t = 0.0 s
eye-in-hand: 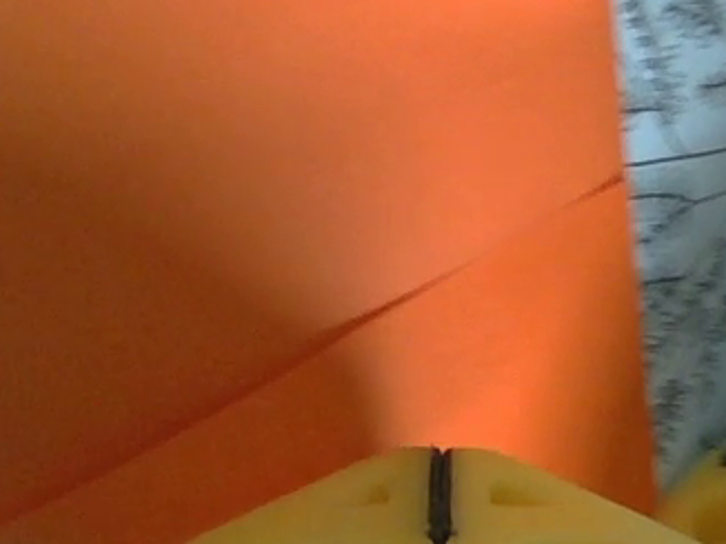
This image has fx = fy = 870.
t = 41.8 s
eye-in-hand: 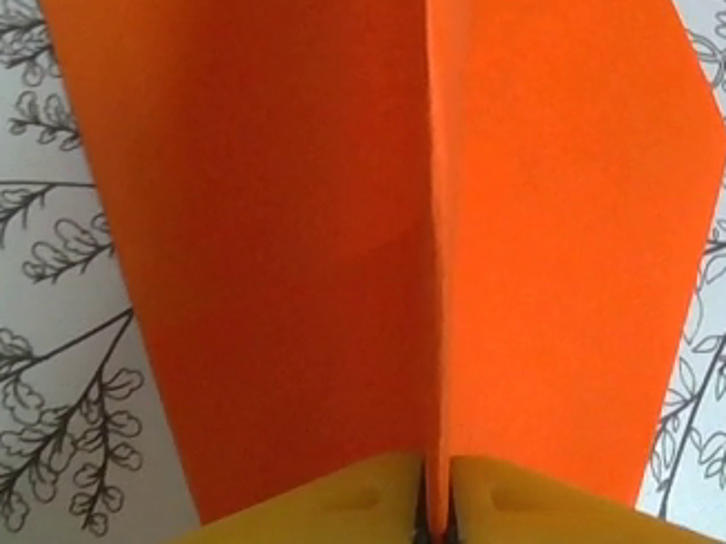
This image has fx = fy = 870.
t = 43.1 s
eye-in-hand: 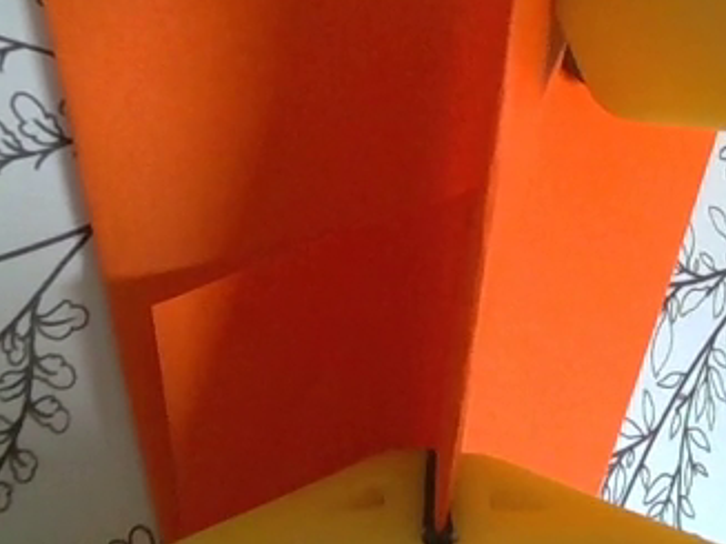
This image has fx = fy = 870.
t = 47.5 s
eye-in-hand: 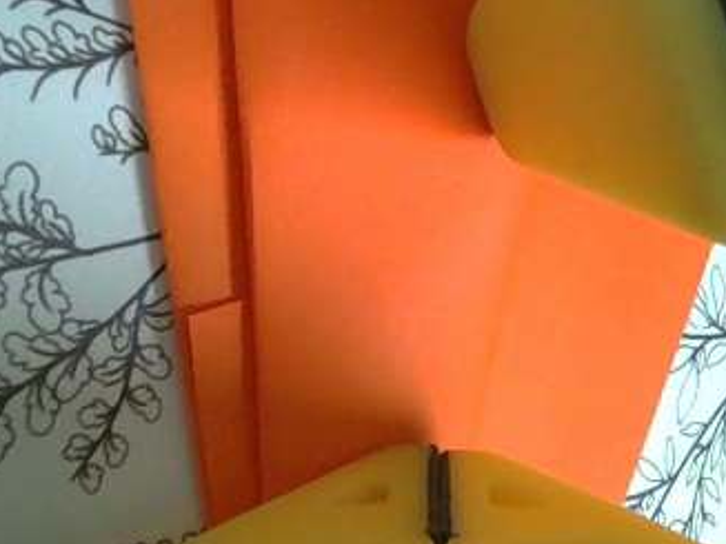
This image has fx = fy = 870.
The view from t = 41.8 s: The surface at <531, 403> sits 123mm from the camera.
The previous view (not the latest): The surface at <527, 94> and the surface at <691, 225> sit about 40mm from each other.
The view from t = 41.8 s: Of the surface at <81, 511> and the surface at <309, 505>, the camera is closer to the surface at <309, 505>.
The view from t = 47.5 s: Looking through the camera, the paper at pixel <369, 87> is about 89mm away.
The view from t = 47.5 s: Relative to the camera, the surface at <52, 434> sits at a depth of 78mm.
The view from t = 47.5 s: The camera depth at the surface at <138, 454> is 82mm.
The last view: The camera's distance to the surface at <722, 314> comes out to 137mm.
